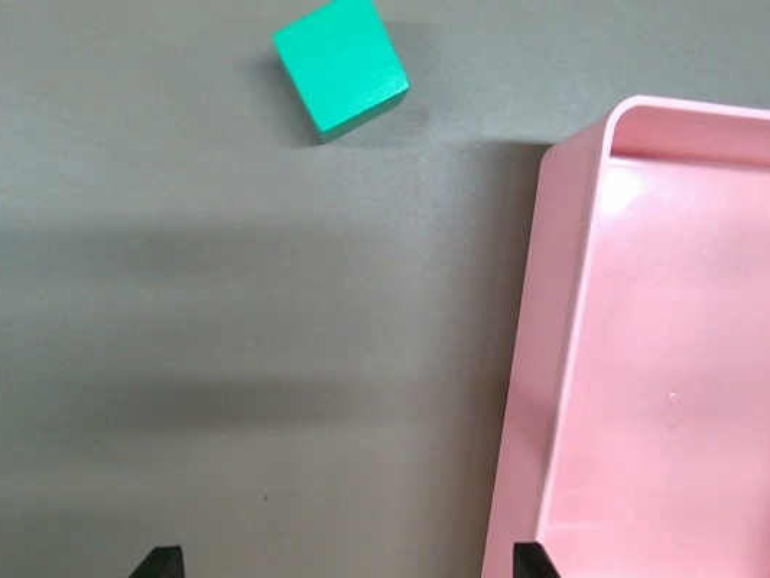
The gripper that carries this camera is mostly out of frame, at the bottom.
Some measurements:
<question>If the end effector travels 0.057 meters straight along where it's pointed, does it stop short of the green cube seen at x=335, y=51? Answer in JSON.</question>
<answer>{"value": true}</answer>
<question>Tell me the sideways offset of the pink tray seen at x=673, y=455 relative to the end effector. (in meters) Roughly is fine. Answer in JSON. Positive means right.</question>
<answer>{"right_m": 0.21}</answer>
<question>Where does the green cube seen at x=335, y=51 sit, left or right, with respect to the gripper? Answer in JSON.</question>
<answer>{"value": "left"}</answer>
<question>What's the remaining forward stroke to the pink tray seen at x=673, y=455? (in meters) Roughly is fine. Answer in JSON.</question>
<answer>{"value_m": 0.21}</answer>
